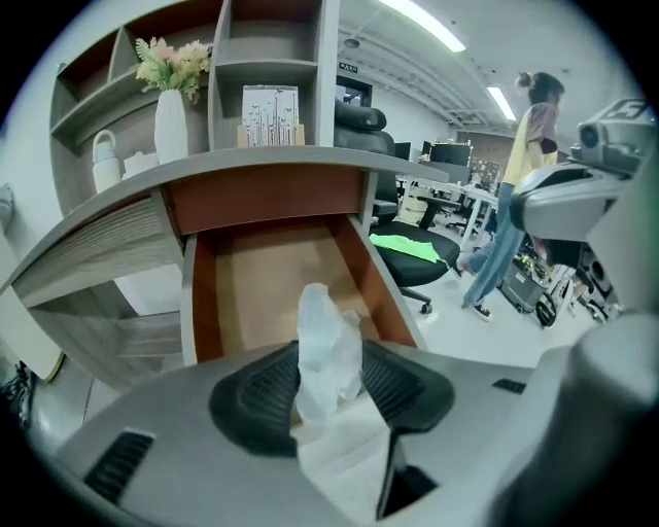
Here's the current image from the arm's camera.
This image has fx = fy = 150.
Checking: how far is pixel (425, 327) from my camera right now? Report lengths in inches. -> Roughly 31.5 inches.
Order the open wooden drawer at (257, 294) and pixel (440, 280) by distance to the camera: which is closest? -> The open wooden drawer at (257, 294).
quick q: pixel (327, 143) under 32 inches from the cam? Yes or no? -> Yes.
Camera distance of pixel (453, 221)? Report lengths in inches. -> Roughly 98.8 inches.
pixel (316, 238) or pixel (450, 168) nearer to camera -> Pixel (316, 238).
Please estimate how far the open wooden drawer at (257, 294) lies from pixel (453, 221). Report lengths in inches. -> Roughly 139.1 inches.
